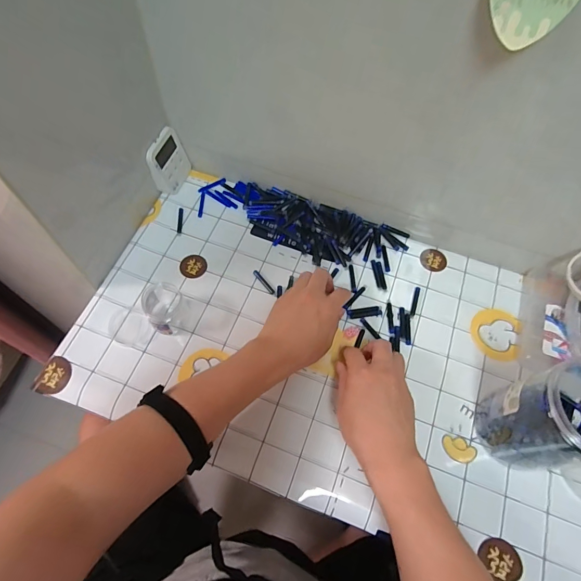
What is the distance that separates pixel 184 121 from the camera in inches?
23.48

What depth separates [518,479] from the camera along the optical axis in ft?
1.498

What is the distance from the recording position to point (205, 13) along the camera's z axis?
0.469m

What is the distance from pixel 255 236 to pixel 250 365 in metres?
0.265

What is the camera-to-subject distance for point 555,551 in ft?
1.389

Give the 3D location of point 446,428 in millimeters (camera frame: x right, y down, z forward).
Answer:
(200, 178, 480)

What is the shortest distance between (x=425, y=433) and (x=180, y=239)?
446 millimetres

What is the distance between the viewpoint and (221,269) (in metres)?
0.568

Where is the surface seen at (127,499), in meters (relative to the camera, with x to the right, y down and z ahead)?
(-0.135, 0.173, 0.297)

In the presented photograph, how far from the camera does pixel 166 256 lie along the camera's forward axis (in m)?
0.569

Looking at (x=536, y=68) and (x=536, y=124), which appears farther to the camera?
(x=536, y=124)

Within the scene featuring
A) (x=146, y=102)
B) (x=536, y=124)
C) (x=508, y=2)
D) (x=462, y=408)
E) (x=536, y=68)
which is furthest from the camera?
(x=146, y=102)

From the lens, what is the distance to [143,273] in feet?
1.804

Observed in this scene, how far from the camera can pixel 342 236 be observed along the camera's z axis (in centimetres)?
59.9

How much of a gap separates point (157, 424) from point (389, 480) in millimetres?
226

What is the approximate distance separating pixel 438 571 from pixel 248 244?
463mm

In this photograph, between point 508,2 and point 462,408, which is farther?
point 462,408

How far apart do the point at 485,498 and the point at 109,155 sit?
67.6 cm

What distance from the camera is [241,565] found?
1.468ft

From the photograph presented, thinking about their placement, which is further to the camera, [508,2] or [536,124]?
[536,124]

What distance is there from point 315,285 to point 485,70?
0.909ft

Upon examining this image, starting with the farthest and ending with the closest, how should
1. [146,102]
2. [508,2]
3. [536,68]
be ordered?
[146,102] → [536,68] → [508,2]

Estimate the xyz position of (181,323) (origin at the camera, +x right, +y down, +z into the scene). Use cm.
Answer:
(-15.1, 4.6, 51.4)
